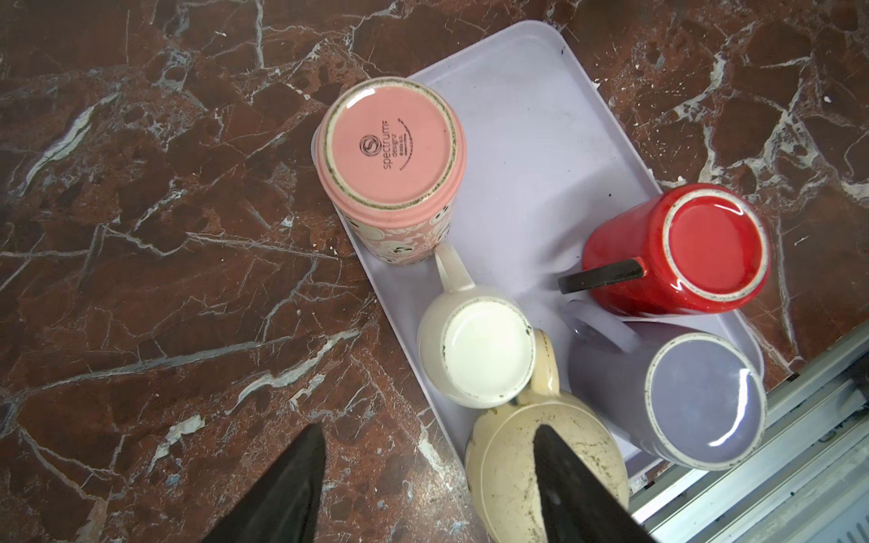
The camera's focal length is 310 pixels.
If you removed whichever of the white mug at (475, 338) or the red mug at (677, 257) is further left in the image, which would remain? the red mug
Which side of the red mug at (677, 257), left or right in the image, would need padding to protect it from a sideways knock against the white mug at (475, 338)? left
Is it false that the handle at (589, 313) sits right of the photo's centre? no
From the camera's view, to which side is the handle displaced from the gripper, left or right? right
